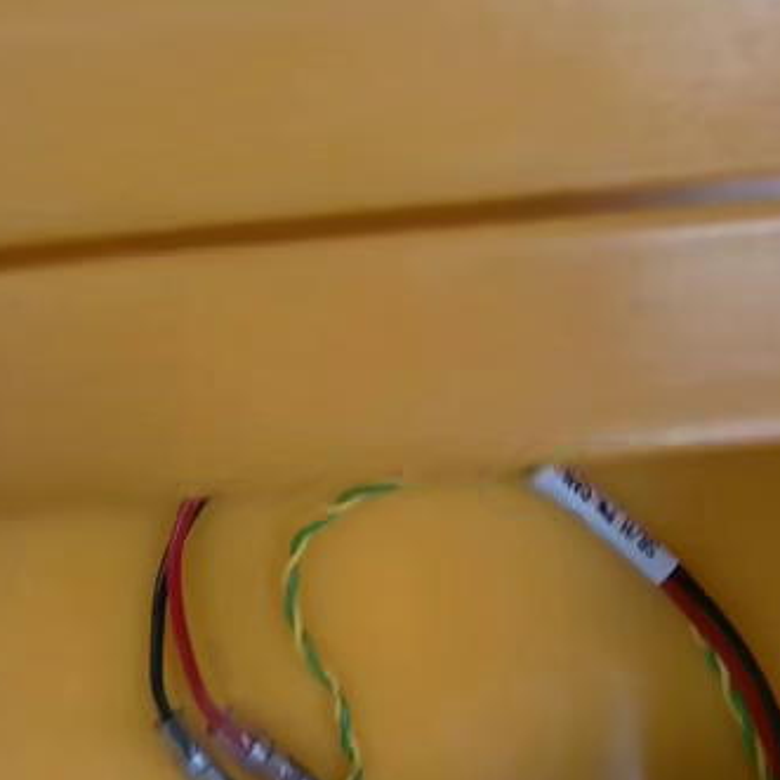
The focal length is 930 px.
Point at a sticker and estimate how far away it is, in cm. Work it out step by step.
Position in the image: (571, 491)
Edge pixels: (540, 470), (671, 571)
Size in pixels = √((671 − 540)² + (571 − 470)²) = 165 px
True size ≈ 2.3 cm
Distance = focal length × true size / size in pixels = 930 × 2.3 / 165 = 13.0 cm
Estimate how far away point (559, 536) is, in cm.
12.9
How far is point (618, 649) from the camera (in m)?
0.13
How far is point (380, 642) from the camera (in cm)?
13.3
